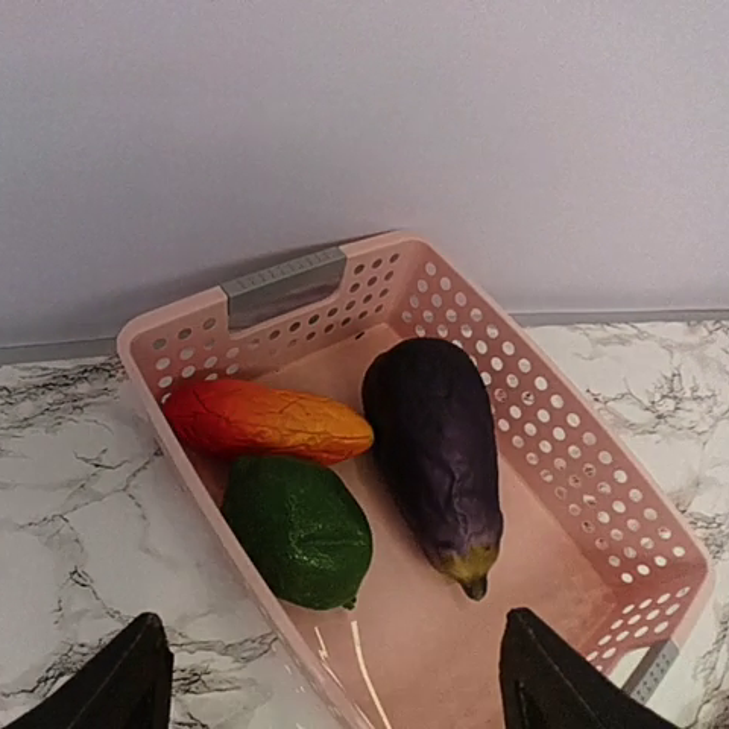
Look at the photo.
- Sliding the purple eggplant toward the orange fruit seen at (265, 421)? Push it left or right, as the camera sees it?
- Left.
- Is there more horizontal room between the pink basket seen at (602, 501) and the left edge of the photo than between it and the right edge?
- Yes.
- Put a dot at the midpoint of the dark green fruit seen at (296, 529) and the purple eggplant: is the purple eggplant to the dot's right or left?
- Right.
